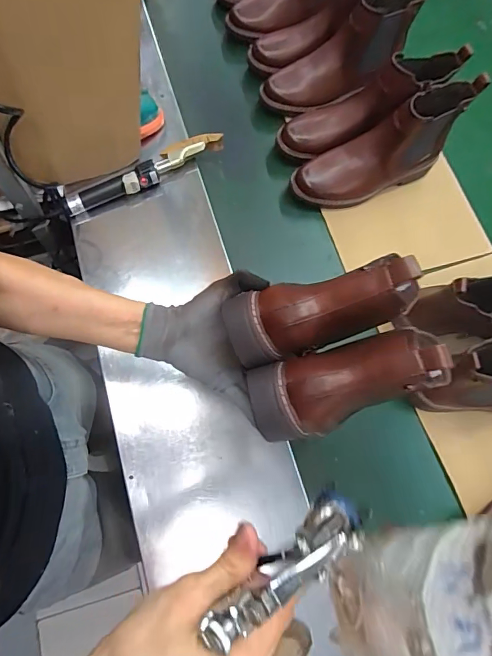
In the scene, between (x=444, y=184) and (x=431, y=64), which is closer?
(x=431, y=64)

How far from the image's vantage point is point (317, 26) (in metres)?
0.746

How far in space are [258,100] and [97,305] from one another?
0.580 metres

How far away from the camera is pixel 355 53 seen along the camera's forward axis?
0.707 metres

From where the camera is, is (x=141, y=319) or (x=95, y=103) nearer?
(x=141, y=319)

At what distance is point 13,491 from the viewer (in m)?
0.371

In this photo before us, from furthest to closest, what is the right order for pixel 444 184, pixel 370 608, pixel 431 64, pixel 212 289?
pixel 444 184 → pixel 431 64 → pixel 212 289 → pixel 370 608

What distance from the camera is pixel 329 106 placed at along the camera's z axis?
2.398ft

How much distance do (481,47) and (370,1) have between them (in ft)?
1.078

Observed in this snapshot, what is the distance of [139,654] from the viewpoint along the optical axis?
236 millimetres

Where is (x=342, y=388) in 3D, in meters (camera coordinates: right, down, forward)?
(0.072, 0.045, 0.366)

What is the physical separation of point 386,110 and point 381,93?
28mm

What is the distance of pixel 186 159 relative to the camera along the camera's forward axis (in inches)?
26.36

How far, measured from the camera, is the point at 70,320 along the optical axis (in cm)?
38.9

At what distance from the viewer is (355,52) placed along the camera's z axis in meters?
0.705

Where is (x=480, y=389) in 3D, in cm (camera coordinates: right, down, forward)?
(29.3, 7.0, 61.1)

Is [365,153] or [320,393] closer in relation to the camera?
[320,393]

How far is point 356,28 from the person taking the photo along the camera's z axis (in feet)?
2.242

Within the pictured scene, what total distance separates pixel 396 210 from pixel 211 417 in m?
0.474

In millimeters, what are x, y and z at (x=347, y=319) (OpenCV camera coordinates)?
(80, -13, 382)

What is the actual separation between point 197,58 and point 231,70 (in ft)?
0.333

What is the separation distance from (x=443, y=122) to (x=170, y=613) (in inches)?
28.06

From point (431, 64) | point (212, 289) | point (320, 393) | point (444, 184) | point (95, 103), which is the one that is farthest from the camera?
point (444, 184)
